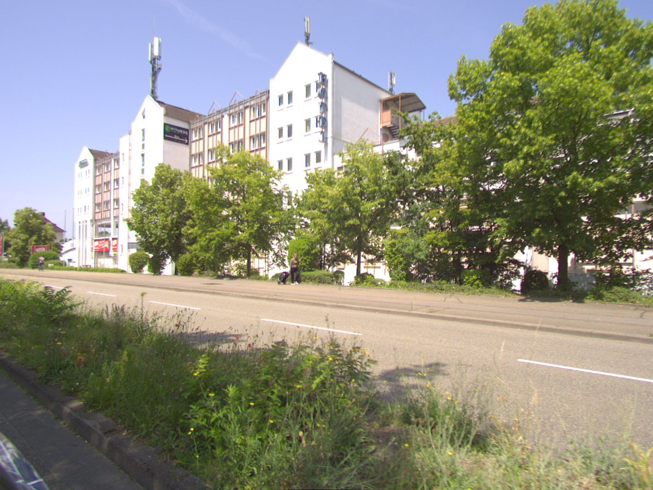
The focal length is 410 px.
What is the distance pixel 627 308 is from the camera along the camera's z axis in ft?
38.5

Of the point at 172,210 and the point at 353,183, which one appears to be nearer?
the point at 353,183

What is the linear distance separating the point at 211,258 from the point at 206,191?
4.85 m

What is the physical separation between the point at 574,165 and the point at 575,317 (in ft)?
17.9

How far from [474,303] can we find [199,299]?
9.96 m

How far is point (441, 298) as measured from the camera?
1470 centimetres

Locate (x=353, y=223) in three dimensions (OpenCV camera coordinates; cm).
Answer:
(122, -93, 1840)

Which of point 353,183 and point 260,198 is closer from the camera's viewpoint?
point 353,183

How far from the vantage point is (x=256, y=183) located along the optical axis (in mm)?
25335

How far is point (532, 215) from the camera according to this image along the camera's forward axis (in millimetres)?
12747

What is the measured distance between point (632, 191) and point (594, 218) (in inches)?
62.1

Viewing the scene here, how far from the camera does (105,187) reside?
207 ft

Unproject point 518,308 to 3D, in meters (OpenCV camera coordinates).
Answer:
(5.63, 1.81, 11.97)

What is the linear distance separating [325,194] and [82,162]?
6428 centimetres

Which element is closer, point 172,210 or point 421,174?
point 421,174

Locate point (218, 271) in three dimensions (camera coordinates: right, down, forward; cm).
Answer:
(-769, 180, 2881)

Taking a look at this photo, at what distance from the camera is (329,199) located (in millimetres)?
18595

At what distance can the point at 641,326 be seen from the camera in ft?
29.2

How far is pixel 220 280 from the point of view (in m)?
25.9

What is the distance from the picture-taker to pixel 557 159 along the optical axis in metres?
12.7

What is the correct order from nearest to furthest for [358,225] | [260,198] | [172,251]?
1. [358,225]
2. [260,198]
3. [172,251]

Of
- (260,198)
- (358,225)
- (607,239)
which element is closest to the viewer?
(607,239)

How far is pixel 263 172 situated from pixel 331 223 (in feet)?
30.4
